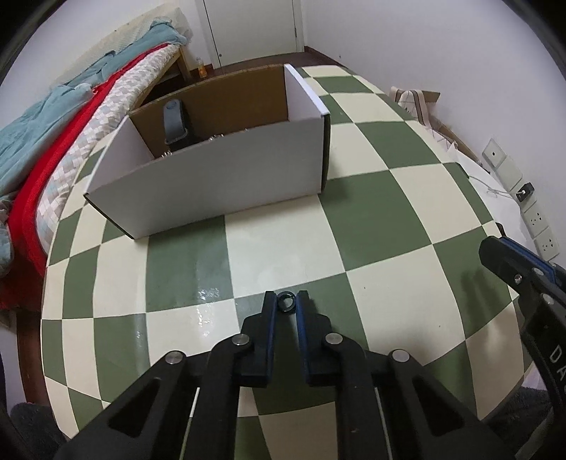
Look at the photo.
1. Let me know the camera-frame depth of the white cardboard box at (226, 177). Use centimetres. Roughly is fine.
13
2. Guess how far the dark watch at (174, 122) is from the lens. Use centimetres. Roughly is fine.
15
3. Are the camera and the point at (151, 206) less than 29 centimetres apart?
Yes.
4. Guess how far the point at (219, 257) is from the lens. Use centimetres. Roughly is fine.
15
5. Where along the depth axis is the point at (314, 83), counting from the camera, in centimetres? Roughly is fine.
27
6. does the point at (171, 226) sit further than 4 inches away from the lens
Yes.
